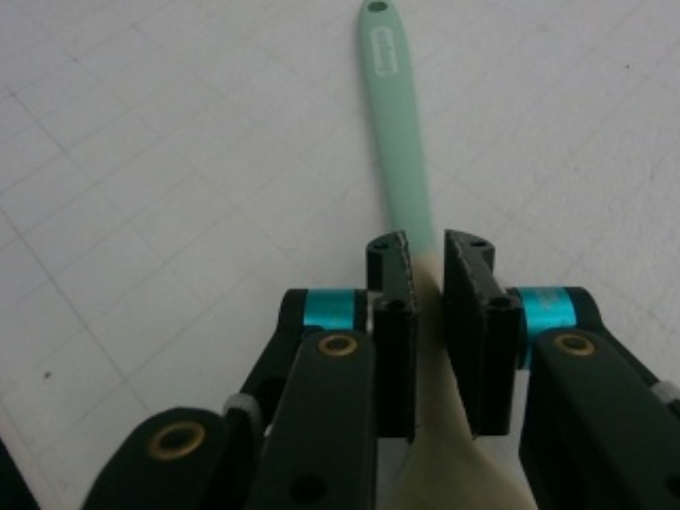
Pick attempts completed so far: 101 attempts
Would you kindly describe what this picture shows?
A black gripper with shiny blue parts has its jaws on either side of a utensil with a pale green handle and a cream-coloured lower part, above a whitish surface marked with faint lines.
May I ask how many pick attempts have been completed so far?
So far, 101 attempts have been completed.
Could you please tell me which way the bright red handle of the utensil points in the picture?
The handle is actually pale green rather than red, and it points toward the top of the picture.
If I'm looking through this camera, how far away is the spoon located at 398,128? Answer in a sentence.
The spoon located at 398,128 sits 13.7 centimetres from the camera.
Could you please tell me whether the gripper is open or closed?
Nearly closed, with a narrow gap
